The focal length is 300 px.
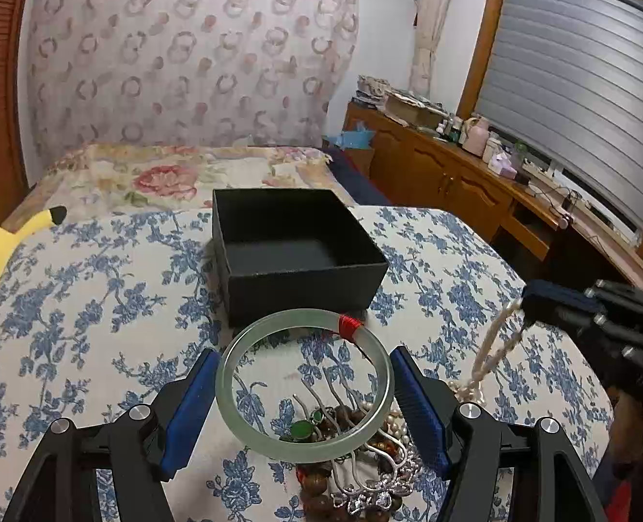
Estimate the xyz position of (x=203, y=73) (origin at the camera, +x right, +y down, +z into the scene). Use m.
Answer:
(-0.746, -1.241, 1.565)

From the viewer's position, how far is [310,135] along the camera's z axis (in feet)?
7.080

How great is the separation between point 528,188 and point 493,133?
1.549ft

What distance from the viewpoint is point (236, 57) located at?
158.9cm

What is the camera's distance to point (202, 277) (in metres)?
0.256

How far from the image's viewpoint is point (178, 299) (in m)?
0.230

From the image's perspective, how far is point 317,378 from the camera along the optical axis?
0.674ft

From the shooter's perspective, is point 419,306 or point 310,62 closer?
point 419,306

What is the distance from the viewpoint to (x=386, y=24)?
5.797 ft

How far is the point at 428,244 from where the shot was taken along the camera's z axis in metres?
0.400

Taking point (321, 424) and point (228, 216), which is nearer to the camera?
point (321, 424)

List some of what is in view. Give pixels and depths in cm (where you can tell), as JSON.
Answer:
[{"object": "wooden cabinet", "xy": [466, 184], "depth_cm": 137.0}, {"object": "strand", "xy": [486, 342]}, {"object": "pale green jade bangle", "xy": [228, 397]}, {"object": "open black box", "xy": [301, 281], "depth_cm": 21.0}]

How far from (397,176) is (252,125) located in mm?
1074

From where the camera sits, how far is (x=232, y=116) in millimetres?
1843

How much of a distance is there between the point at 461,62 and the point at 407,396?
2297mm

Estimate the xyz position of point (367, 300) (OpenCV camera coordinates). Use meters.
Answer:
(0.041, 0.034, 0.259)

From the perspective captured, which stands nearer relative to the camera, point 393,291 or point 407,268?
point 393,291

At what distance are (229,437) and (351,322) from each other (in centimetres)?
11.1
